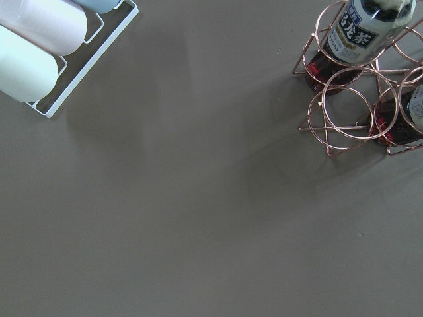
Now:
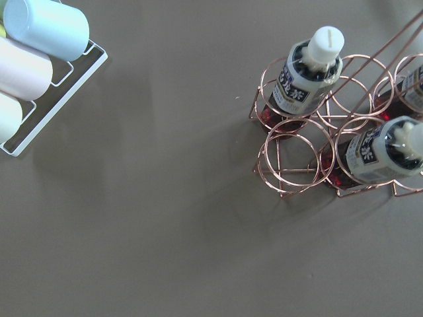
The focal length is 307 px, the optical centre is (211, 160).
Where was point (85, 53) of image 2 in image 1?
[115, 7]
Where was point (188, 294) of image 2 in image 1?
[234, 255]
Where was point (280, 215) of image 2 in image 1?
[327, 175]
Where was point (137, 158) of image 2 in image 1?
[175, 117]
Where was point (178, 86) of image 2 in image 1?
[215, 40]
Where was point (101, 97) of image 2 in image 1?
[134, 54]
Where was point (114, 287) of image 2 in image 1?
[158, 248]
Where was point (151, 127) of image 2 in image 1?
[188, 85]
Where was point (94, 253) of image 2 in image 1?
[136, 215]
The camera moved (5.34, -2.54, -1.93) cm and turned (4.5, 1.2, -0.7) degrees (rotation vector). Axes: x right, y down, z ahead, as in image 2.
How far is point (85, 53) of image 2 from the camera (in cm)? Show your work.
Match in image 1: (115, 7)
Lens distortion: small
Without the rotation = (115, 7) rotated by (-4.5, -1.2, 0.7) degrees = (113, 34)
Disparity in x = 113 - 85 = 28 px
Pixels from centre = 113 - 211 = -98 px
Depth = (focal length * move right - pixels from centre * move ahead) / disparity = (307 * 5.34 - (-98) * (-1.93)) / 28 = (1639.38 - 189.14) / 28 = 1450.24 / 28 = 51.8 cm
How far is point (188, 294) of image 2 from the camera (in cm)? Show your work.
Match in image 1: (234, 255)
Lens distortion: small
Without the rotation = (234, 255) rotated by (-4.5, -1.2, 0.7) degrees = (227, 282)
Disparity in x = 227 - 188 = 39 px
Pixels from centre = 227 - 211 = 16 px
Depth = (focal length * move right - pixels from centre * move ahead) / disparity = (307 * 5.34 - 16 * (-1.93)) / 39 = (1639.38 - (-30.88)) / 39 = 1670.26 / 39 = 42.8 cm
